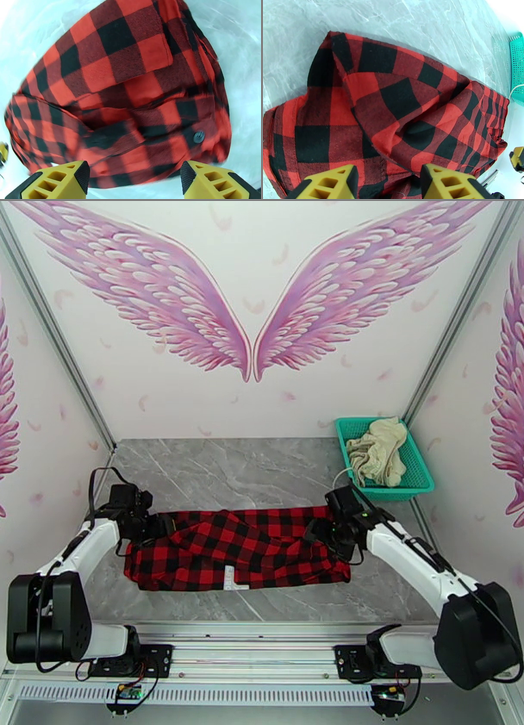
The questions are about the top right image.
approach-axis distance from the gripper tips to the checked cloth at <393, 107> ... 66 millimeters.
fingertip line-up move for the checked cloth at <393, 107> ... Right by 2 millimeters; up by 14 millimeters.
